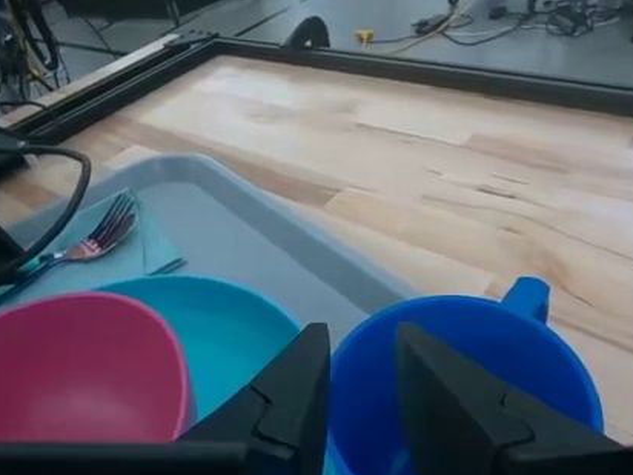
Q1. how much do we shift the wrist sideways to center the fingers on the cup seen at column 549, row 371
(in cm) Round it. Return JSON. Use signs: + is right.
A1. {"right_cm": 7}

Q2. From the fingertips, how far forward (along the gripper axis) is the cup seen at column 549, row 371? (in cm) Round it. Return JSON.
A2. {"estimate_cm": 5}

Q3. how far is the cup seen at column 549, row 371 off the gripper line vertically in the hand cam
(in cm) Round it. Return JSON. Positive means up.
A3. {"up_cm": -4}

